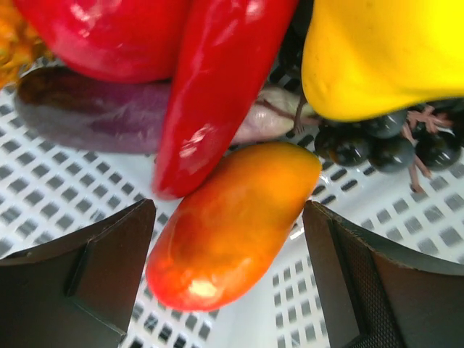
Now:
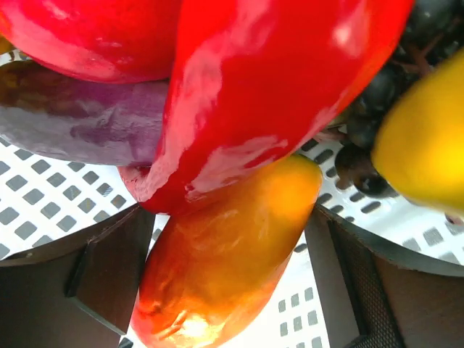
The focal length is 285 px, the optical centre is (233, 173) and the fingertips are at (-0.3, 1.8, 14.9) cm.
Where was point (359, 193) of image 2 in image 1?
[338, 173]
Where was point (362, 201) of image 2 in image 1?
[341, 181]
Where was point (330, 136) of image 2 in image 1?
[310, 123]
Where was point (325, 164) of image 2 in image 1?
[308, 147]
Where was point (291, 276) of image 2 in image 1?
[285, 253]
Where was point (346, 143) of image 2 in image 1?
[323, 127]
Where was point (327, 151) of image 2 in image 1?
[309, 136]
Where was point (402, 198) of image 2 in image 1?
[377, 173]
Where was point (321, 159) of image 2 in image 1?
[305, 143]
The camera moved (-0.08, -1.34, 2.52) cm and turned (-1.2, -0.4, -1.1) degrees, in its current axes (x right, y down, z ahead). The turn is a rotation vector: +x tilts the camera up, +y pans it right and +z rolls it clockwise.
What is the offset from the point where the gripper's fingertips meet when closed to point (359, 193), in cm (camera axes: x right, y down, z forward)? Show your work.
In image 1: (338, 173)
Lens distortion: small
With the camera's turn undone = (338, 173) rotated by (1.2, 0.4, 1.1) degrees = (340, 169)
Disparity in y = 169 − 193 = -24 px
Pixels from centre = 169 − 173 = -4 px
Depth = (focal length × move down − pixels from centre × move ahead) / disparity = (285 × (-1.34) − (-4) × 2.52) / (-24) = (-381.9 − (-10.08)) / (-24) = -371.82 / (-24) = 15.5 cm
Right of the camera = (x − centre x) × depth / focal length = (359 − 233) × 15.5 / 285 = 6.9 cm
Down from the camera = (y − centre y) × depth / focal length = (193 − 173) × 15.5 / 285 = 1.1 cm
Offset = (right, down, depth) − fingertips = (6.9, 1.1, 15.5) − (-0.3, 1.8, 14.9) = (7.2, -0.7, 0.6) cm
Would the fingertips close on that exact spot? no
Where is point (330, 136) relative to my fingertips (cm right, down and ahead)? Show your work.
In image 1: (310, 123)
Lens distortion: small
With the camera's turn undone = (310, 123) rotated by (1.2, 0.4, 1.1) degrees = (313, 118)
Disparity in y = 118 − 136 = -18 px
Pixels from centre = 118 − 173 = -55 px
Depth = (focal length × move down − pixels from centre × move ahead) / disparity = (285 × (-1.34) − (-55) × 2.52) / (-18) = (-381.9 − (-138.6)) / (-18) = -243.3 / (-18) = 13.5 cm
Right of the camera = (x − centre x) × depth / focal length = (330 − 233) × 13.5 / 285 = 4.6 cm
Down from the camera = (y − centre y) × depth / focal length = (136 − 173) × 13.5 / 285 = -1.8 cm
Offset = (right, down, depth) − fingertips = (4.6, -1.8, 13.5) − (-0.3, 1.8, 14.9) = (4.9, -3.6, -1.4) cm
Would the fingertips close on that exact spot? no
